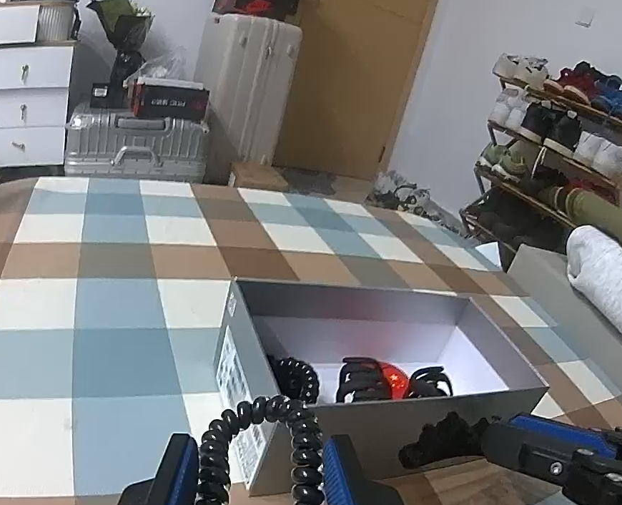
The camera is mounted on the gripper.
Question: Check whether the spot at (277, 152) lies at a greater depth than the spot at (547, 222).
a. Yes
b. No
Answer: a

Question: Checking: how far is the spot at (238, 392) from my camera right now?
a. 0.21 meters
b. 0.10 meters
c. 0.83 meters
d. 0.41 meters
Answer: a

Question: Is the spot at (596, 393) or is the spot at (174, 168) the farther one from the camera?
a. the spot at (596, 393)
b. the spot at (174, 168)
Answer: b

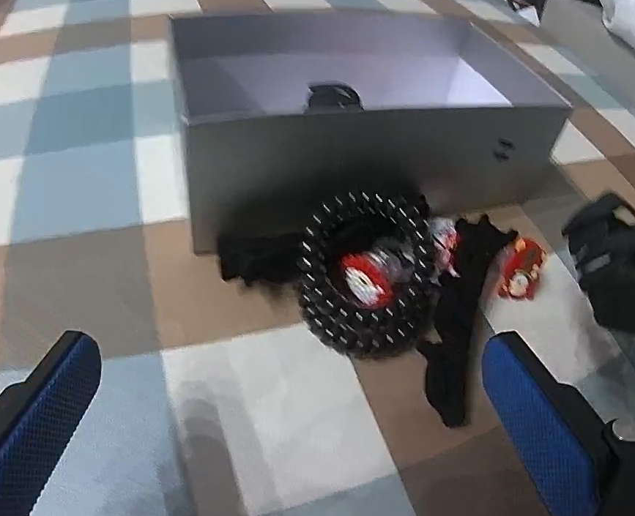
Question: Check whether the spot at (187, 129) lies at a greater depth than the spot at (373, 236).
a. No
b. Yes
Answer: a

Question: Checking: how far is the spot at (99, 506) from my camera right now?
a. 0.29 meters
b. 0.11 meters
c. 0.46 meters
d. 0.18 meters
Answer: b

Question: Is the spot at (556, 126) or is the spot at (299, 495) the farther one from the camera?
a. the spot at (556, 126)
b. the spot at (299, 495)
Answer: a

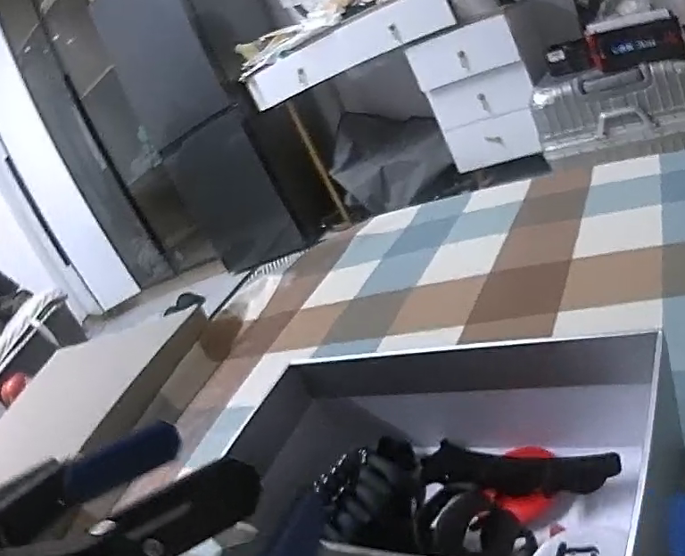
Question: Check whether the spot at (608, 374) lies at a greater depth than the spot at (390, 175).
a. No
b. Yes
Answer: a

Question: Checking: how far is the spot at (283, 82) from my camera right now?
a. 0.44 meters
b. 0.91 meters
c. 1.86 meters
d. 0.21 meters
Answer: c

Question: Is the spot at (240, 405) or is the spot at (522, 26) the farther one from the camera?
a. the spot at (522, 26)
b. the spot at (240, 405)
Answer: a

